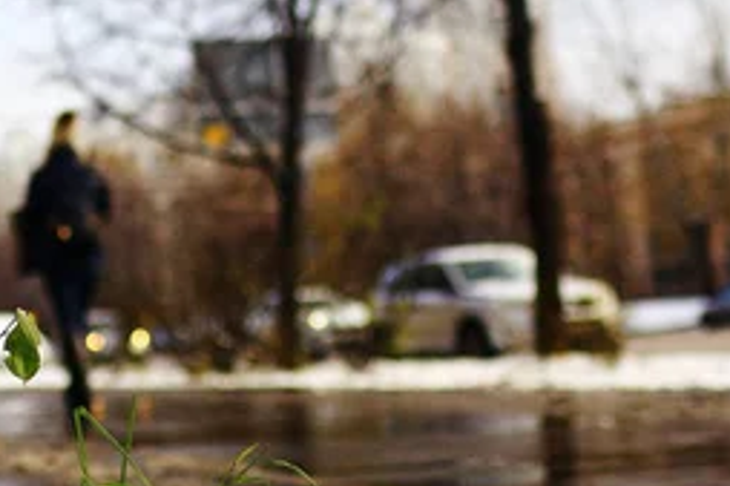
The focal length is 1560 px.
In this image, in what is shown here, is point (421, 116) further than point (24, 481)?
Yes

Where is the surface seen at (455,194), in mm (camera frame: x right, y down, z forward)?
(3069, -1697, 54370)

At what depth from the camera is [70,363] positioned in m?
10.3

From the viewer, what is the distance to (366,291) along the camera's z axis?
20.3 m

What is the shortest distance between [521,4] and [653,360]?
14.1ft

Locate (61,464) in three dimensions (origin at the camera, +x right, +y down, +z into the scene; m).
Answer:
(-1.55, 1.14, 7.95)

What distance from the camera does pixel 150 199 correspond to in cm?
5641

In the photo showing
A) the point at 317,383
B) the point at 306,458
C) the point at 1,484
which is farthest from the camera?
the point at 317,383

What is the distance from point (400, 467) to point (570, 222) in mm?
52149

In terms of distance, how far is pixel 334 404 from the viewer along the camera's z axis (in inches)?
522

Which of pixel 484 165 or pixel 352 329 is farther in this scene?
pixel 484 165

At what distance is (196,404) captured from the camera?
46.2ft

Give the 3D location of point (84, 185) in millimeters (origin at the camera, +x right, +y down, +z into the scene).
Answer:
(-1961, -397, 10822)

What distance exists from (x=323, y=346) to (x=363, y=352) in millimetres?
7550

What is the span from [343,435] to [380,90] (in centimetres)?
1253

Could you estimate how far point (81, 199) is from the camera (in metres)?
10.8

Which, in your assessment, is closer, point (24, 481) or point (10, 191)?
point (24, 481)

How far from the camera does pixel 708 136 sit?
6489 cm

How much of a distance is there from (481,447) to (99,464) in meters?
2.09

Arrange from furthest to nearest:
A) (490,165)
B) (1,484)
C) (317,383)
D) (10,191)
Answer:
(10,191) > (490,165) > (317,383) > (1,484)

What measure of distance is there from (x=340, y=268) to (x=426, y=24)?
137 inches

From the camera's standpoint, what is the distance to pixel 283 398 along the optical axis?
14.6 meters

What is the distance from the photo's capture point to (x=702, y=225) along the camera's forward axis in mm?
60996
